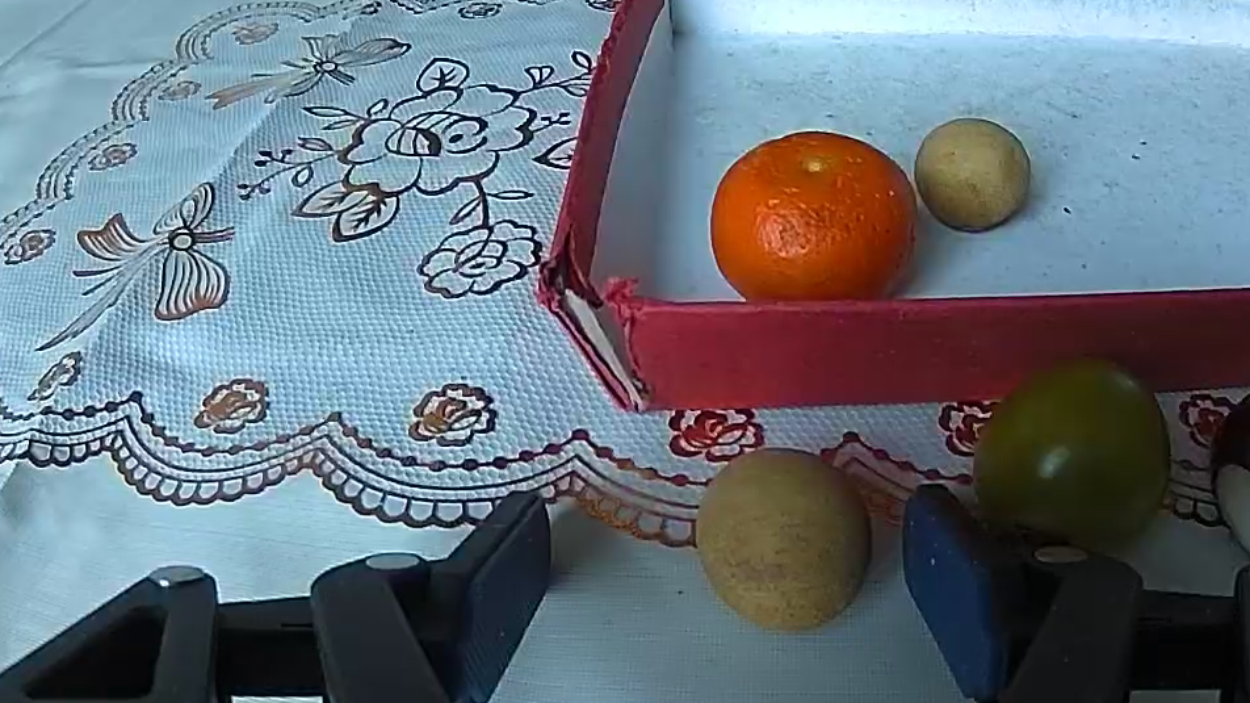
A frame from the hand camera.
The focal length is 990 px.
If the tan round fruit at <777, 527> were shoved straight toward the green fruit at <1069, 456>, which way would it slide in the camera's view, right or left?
right
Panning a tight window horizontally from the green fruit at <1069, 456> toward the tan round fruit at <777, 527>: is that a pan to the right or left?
left
